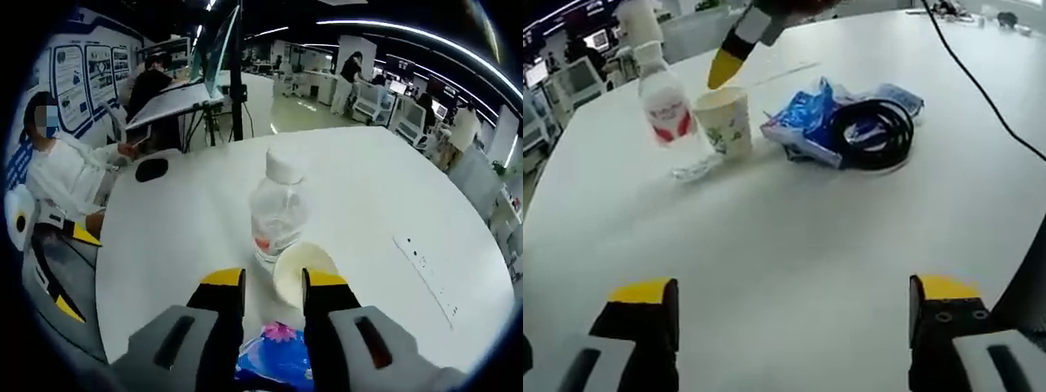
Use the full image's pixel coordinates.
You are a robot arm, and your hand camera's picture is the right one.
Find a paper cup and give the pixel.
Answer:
(726,121)

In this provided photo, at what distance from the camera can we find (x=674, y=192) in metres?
0.328

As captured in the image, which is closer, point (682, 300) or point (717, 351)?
point (717, 351)

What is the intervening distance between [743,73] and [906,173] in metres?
0.521

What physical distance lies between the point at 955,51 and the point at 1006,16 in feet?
3.294

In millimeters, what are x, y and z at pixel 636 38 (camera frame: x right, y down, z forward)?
(-1476, -1475, 2060)

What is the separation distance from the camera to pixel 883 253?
21.9 cm

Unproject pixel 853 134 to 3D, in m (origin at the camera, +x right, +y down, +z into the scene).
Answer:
(0.087, -0.077, 0.332)

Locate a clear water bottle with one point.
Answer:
(666, 104)

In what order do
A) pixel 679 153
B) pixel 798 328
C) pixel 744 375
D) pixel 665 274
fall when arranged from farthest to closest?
1. pixel 679 153
2. pixel 665 274
3. pixel 798 328
4. pixel 744 375

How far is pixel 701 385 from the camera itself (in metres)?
0.159

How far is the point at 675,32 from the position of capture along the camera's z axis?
4.568 ft

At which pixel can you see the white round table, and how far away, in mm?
(798,241), 245 mm

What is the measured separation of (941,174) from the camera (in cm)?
27.0

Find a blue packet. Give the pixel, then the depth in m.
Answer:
[805, 117], 0.341 m

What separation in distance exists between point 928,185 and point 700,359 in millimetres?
269

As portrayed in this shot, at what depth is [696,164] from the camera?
13.02 inches

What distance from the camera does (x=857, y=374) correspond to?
0.151 metres

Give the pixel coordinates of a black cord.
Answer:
(980, 89)

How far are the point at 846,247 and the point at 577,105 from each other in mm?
2863

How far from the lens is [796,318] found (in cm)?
19.2

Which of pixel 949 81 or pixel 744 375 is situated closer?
pixel 744 375
